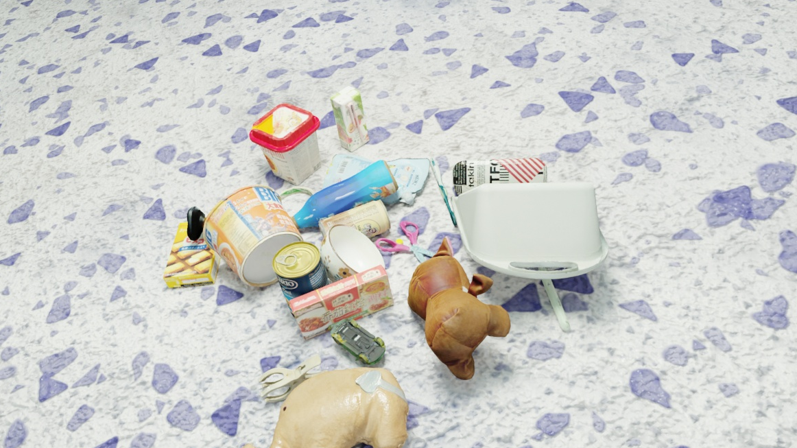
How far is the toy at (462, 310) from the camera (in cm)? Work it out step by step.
Edges: (423, 261), (504, 336)
Actual span ~ 15.9 cm
Apparent span = sqrt((504 - 423)**2 + (336 - 261)**2) = 110 px
Focal length ~ 630 px
Depth = focal length * actual span / apparent span = 630 * 15.9 / 110 = 91.1 cm
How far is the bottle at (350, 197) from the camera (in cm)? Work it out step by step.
Edges: (295, 222), (392, 174)
Actual span ~ 19.5 cm
Apparent span = sqrt((392 - 295)**2 + (222 - 174)**2) = 108 px
Depth = focal length * actual span / apparent span = 630 * 19.5 / 108 = 113.8 cm
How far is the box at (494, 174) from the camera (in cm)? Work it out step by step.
Edges: (453, 179), (546, 165)
Actual span ~ 16.8 cm
Apparent span = sqrt((546 - 453)**2 + (179 - 165)**2) = 94 px
Depth = focal length * actual span / apparent span = 630 * 16.8 / 94 = 112.6 cm
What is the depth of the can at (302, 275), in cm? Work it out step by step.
Edges: (290, 243), (309, 292)
Actual span ~ 8.2 cm
Apparent span = sqrt((309 - 290)**2 + (292 - 243)**2) = 53 px
Depth = focal length * actual span / apparent span = 630 * 8.2 / 53 = 97.5 cm
